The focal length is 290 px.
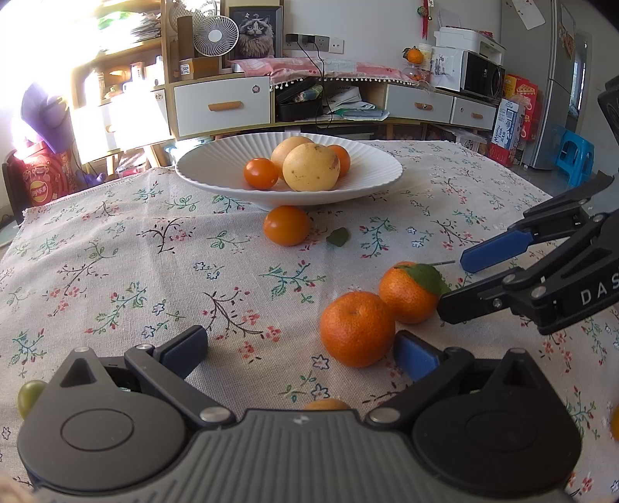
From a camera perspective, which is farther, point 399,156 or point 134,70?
point 134,70

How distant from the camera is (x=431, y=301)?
0.14m

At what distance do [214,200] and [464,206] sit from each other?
0.879 feet

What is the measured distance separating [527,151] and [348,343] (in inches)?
91.27

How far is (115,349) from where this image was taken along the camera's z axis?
0.450 ft

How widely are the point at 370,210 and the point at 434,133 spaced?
5.303ft

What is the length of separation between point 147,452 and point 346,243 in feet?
0.66

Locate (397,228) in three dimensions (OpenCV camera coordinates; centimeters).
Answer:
(8.2, -3.0, 23.2)

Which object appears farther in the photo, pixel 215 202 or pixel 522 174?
pixel 522 174

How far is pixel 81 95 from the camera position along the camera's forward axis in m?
0.69

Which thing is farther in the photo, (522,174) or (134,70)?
(522,174)

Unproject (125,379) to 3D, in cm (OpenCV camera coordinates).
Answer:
(-5.7, 3.8, 7.7)

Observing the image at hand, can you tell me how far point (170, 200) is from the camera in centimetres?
27.6

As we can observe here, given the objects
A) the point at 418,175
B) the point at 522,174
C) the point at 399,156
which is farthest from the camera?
the point at 522,174

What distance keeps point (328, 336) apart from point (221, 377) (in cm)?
5.8

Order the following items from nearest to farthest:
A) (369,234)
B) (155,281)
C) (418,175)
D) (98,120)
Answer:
(155,281) < (369,234) < (418,175) < (98,120)

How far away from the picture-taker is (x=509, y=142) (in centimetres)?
138.8

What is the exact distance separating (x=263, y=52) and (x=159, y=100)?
556 millimetres

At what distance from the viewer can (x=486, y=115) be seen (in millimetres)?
1365

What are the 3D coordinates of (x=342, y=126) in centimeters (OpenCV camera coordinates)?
(18.9, -61.3, 117.1)

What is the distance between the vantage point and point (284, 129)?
1.12 meters

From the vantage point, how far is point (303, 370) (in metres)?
0.14

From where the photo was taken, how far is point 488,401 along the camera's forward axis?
55 millimetres
